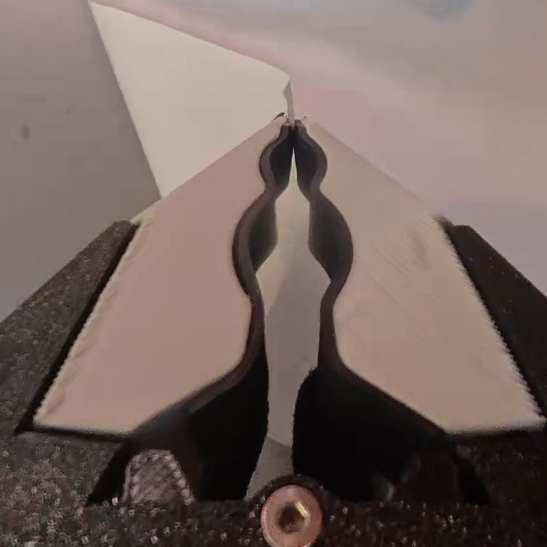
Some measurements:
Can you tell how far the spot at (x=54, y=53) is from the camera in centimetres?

around 19.6 centimetres

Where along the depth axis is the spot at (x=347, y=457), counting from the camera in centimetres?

around 17.9 centimetres

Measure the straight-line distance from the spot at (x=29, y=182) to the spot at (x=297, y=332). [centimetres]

around 10.8 centimetres

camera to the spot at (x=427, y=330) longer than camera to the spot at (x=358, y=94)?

no

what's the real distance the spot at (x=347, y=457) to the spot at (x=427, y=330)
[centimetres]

around 11.1 centimetres

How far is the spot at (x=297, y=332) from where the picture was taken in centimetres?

around 18.5 centimetres

